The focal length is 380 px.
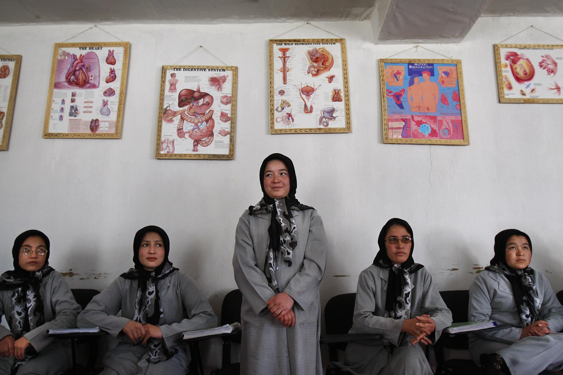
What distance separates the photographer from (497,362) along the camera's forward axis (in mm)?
2061

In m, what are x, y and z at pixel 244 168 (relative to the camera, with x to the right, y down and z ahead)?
(-0.30, -0.16, 3.16)

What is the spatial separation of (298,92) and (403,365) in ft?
7.25

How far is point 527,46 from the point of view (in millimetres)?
3406

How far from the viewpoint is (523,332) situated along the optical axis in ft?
7.66

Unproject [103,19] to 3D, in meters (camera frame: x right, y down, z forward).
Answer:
(-1.59, -1.51, 3.42)

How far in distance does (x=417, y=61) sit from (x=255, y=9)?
1.48 m

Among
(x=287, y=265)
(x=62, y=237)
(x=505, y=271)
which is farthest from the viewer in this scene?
(x=62, y=237)

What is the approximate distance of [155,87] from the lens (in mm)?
3328

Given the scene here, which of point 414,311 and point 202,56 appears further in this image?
point 202,56

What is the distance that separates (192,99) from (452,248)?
2472 mm

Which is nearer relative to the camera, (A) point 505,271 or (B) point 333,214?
(A) point 505,271

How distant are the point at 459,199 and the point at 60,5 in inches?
147

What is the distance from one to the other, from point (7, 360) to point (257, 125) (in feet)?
7.59

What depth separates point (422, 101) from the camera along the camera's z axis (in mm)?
3268

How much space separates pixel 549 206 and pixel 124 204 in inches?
137

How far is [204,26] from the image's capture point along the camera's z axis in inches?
136

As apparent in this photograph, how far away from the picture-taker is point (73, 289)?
289cm

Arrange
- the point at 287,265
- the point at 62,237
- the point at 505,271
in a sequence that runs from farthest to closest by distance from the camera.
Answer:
the point at 62,237 → the point at 505,271 → the point at 287,265

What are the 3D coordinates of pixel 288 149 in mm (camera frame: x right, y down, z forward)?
(57, -319, 3180)

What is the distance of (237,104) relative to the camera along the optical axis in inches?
129

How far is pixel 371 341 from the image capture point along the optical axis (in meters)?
2.25

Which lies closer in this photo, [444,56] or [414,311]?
[414,311]
